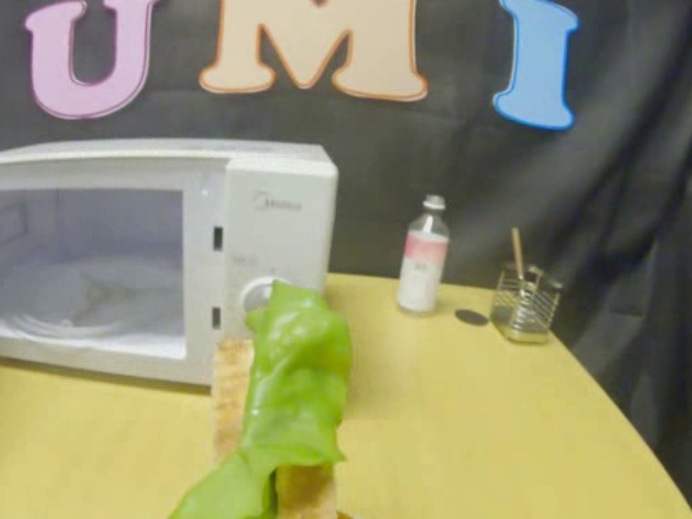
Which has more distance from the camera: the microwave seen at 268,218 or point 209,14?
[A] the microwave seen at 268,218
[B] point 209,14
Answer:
[B]
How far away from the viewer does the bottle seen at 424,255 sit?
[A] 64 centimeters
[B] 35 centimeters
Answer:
[A]
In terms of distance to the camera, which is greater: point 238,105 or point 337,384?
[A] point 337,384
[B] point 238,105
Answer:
[B]
